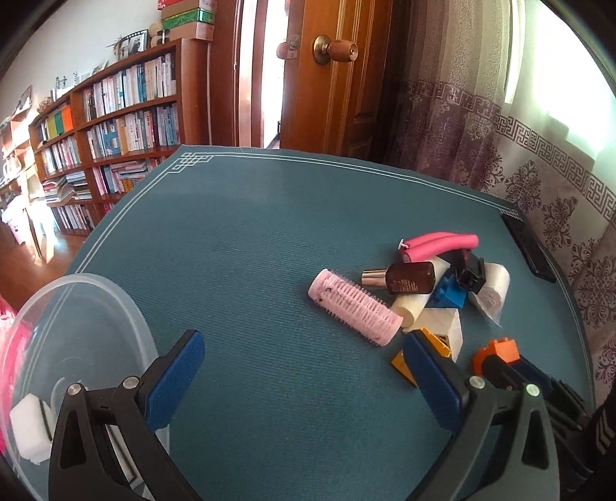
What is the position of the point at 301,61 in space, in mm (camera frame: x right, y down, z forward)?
(-4, -369, 317)

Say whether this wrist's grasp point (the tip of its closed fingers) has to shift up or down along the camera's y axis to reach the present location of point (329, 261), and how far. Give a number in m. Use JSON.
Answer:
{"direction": "up", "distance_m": 0.036}

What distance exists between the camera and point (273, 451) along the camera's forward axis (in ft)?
0.36

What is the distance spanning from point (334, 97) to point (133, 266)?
53.7 centimetres

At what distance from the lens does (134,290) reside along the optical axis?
0.18 meters

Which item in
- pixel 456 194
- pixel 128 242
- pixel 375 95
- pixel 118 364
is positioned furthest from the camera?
pixel 375 95

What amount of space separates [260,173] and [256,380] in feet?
0.95

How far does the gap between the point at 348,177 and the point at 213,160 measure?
0.757ft

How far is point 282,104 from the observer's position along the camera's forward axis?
39.0 centimetres

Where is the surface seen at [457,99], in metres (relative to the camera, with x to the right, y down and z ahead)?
(0.346, -0.367, 0.349)

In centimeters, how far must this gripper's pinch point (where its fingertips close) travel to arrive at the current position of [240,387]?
6.2

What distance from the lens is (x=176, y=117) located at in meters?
0.78

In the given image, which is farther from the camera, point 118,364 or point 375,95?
point 375,95

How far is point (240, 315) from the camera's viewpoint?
174 millimetres

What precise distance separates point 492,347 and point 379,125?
33.62 inches

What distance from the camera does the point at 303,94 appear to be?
0.38 meters

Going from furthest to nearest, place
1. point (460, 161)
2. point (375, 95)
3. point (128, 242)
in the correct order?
point (375, 95)
point (460, 161)
point (128, 242)

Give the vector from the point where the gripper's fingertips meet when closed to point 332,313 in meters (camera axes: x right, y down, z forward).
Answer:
(0.023, 0.005, 0.050)

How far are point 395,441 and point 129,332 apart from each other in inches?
7.52

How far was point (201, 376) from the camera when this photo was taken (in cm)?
13.7

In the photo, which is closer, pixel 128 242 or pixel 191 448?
pixel 191 448

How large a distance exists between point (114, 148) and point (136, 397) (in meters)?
1.41

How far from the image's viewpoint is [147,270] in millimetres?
194

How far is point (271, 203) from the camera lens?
0.915 feet

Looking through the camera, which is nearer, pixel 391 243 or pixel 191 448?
pixel 191 448

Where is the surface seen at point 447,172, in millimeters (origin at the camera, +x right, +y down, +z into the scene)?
(352, -222, 473)

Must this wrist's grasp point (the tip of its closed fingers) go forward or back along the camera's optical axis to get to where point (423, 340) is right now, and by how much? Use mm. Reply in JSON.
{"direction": "back", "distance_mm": 39}
